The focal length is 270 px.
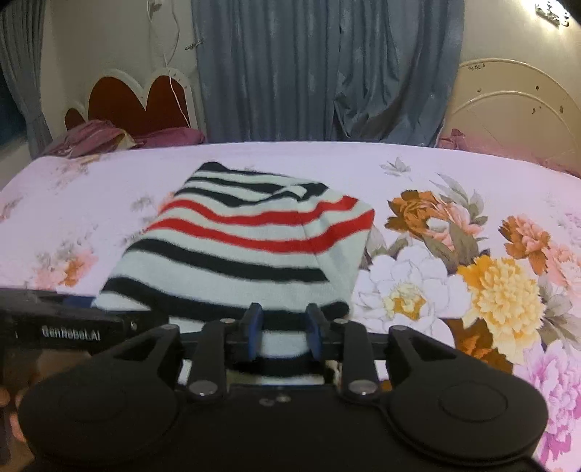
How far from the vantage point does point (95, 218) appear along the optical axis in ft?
1.214

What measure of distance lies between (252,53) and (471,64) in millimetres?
1211

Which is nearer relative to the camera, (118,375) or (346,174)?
(118,375)

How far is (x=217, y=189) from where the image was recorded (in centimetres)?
31.0

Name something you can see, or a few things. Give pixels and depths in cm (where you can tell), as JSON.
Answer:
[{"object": "cream arched headboard", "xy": [515, 116]}, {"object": "red heart-shaped headboard", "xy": [135, 101], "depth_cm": 146.1}]

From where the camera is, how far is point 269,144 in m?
0.497

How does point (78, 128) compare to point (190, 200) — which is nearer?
point (190, 200)

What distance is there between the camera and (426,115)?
1095mm

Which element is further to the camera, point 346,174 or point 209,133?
point 209,133

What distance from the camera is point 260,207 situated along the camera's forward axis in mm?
277

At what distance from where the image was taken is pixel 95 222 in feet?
1.182

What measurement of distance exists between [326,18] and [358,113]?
1.811 feet

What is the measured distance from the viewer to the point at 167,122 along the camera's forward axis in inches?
60.53

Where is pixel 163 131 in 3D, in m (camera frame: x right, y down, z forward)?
(-0.813, -0.775, 1.560)

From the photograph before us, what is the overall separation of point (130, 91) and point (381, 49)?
161.0cm

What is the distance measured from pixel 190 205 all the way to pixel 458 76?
5.086ft

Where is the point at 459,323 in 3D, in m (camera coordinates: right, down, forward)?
(0.151, 0.066, 0.191)

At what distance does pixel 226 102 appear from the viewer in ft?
4.558
